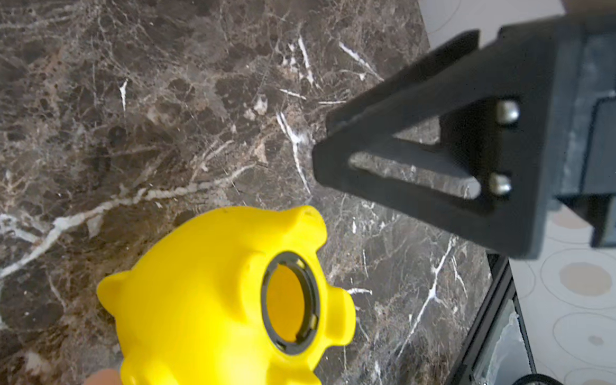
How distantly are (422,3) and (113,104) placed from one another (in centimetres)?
48.1

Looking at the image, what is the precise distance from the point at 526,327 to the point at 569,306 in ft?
0.271

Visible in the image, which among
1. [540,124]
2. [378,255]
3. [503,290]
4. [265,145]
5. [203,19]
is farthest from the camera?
[503,290]

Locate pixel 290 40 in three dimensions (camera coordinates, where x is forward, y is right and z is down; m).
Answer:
(0.320, -0.018, -0.120)

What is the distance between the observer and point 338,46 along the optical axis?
36.8cm

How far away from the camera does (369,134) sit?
0.452ft

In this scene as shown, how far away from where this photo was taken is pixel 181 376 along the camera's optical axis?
130 mm

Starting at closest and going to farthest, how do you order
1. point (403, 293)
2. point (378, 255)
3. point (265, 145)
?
1. point (265, 145)
2. point (378, 255)
3. point (403, 293)

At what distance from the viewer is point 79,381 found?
17.0 cm

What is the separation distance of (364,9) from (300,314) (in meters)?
0.333

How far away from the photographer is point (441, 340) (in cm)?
47.4

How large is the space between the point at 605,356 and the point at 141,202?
0.759m

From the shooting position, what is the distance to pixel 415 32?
1.574 feet

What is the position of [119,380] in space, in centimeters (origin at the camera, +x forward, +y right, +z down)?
(14.5, -8.7, 8.1)

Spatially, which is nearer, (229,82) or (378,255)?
(229,82)

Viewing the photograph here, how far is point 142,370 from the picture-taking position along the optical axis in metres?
0.127

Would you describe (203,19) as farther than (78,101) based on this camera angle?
Yes

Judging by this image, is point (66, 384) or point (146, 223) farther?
point (146, 223)

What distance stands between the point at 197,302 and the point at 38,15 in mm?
172

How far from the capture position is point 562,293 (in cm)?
63.3

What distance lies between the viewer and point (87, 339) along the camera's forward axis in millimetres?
176

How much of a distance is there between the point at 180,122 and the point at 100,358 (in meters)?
0.148

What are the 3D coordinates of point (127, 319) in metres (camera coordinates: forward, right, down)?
(0.141, -0.080, 0.052)
